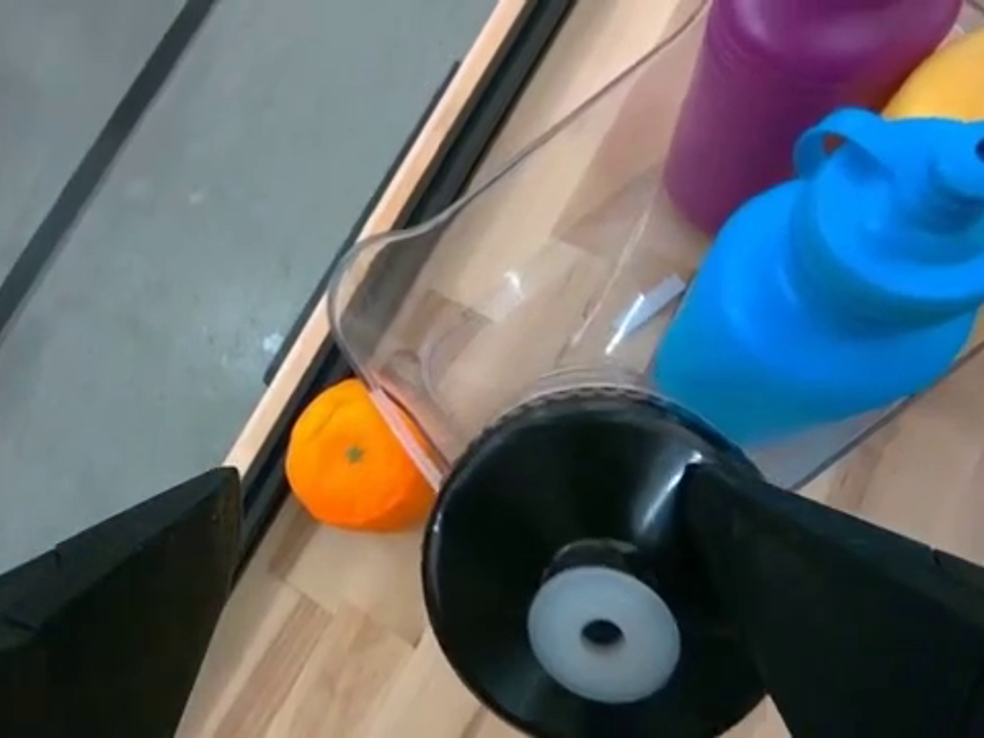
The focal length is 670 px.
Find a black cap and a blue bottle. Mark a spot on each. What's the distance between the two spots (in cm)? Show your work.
Black cap: pixel (521, 517), depth ≈ 11.6 cm
Blue bottle: pixel (837, 290), depth ≈ 15.3 cm
Offset in the image plane ≈ 9.1 cm
Depth offset = 15.3 - 11.6 = 3.7 cm
Total distance = sqrt(offset in the image plane^2 + depth offset^2) = sqrt(9.1^2 + 3.7^2) = 9.8 cm
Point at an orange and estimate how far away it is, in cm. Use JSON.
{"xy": [347, 456], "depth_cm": 29.2}
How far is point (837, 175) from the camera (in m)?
0.15
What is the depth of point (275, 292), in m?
1.35
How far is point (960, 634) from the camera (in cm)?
6.2
